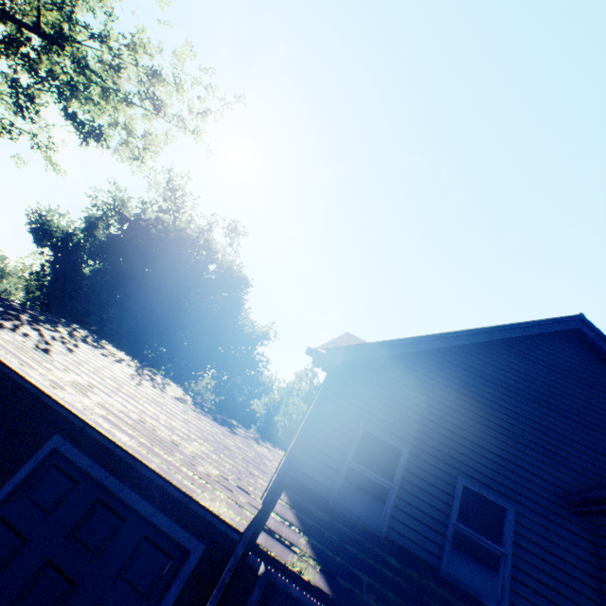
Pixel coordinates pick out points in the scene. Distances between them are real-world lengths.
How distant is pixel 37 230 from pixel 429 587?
1494 inches

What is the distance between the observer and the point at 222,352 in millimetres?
39688

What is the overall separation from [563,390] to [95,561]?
981cm

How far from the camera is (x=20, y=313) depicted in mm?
9039

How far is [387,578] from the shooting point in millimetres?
4363

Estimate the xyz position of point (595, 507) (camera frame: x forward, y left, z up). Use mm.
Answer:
(5152, -4967, -3486)

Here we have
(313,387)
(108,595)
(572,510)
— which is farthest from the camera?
(313,387)

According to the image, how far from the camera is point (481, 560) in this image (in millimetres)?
12906

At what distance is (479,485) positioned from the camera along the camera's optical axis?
5727mm

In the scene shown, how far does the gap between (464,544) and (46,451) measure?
15.9 meters

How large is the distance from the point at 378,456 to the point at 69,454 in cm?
1212

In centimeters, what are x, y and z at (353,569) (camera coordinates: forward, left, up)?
(425, -71, -374)

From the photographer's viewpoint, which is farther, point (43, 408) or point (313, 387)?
point (313, 387)

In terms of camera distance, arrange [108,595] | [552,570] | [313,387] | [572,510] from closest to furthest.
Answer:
1. [108,595]
2. [552,570]
3. [572,510]
4. [313,387]

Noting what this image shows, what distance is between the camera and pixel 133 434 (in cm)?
510

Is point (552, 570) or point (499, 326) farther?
point (499, 326)

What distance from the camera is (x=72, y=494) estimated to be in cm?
520

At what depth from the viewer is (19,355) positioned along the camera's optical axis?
573cm

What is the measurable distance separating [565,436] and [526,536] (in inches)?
92.3

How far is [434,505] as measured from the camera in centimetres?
547

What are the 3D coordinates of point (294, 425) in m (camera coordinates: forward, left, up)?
(37.44, 0.99, -15.15)

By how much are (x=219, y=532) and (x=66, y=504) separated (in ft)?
8.66

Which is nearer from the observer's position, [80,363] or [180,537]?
[180,537]
